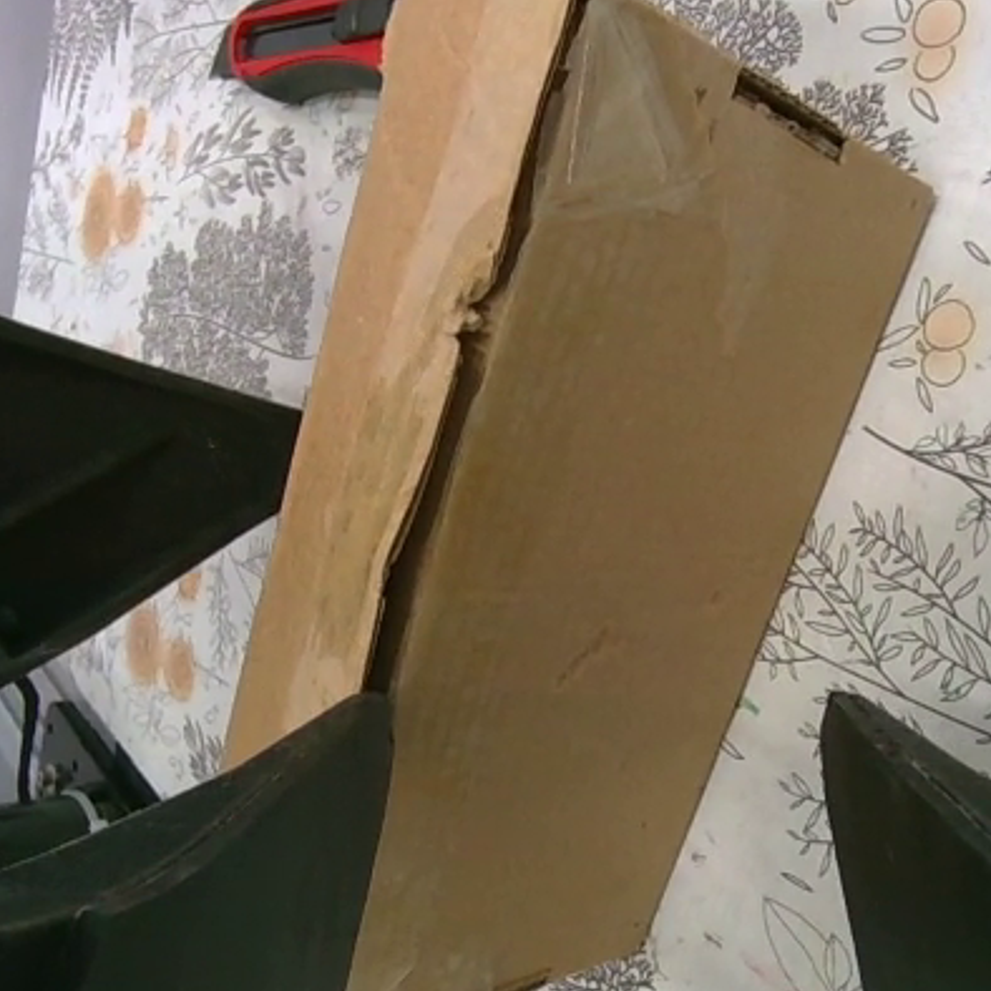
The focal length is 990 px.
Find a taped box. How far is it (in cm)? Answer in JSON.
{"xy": [622, 265], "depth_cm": 14.1}
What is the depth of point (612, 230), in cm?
13.7
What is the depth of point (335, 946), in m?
0.12
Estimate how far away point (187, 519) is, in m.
0.19
